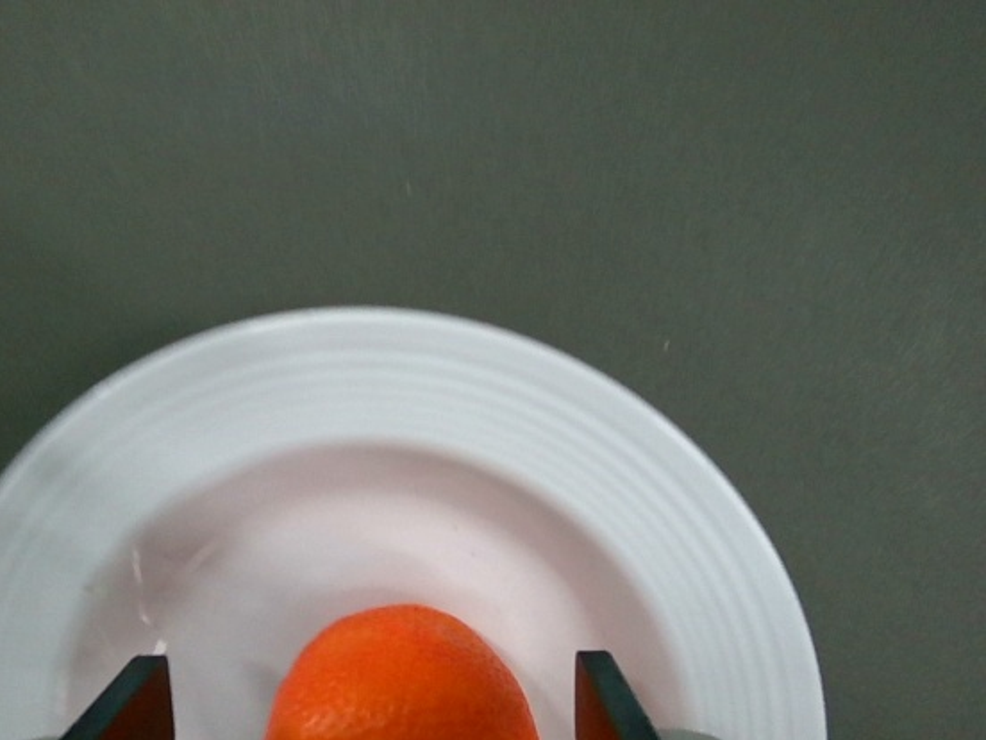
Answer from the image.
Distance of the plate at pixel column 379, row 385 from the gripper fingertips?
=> 74 millimetres
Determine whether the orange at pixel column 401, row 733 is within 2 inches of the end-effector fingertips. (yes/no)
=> Yes
